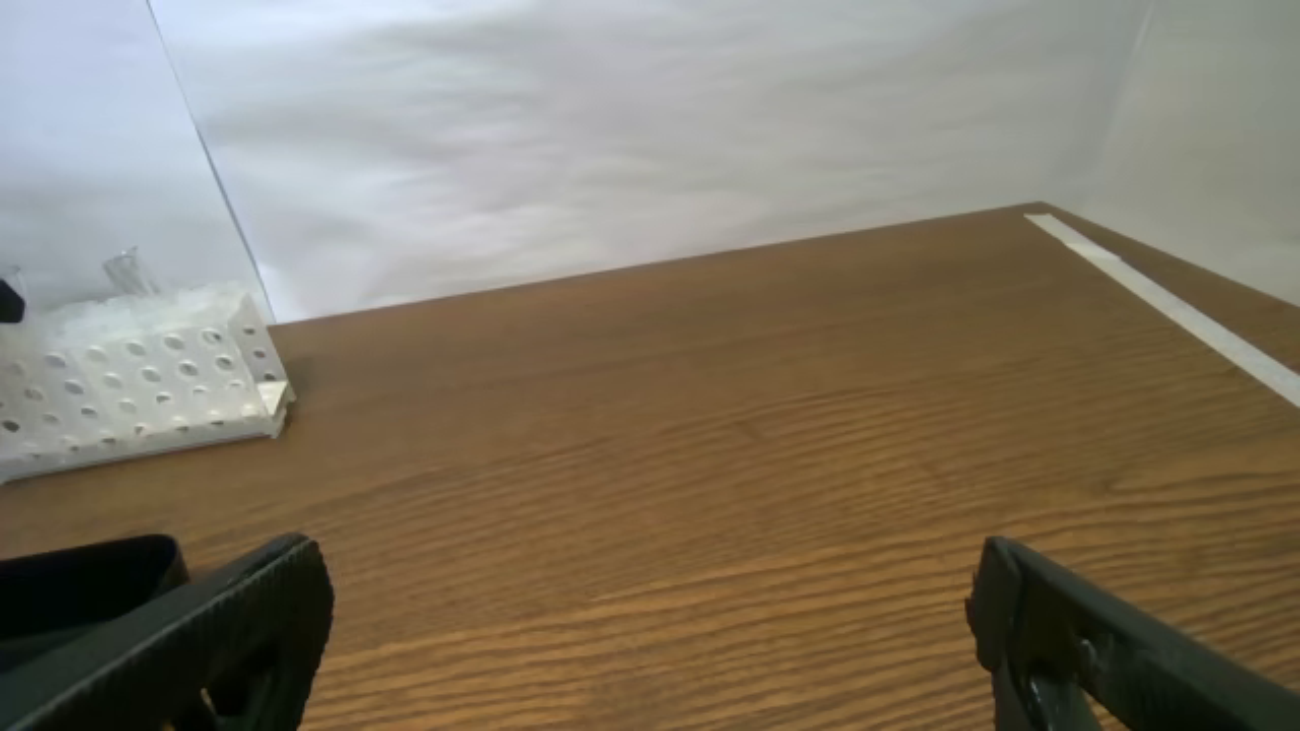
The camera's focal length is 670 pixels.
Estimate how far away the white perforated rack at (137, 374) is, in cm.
44.5
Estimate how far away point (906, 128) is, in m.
0.634
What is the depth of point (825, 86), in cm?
59.6
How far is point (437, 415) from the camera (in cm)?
45.8
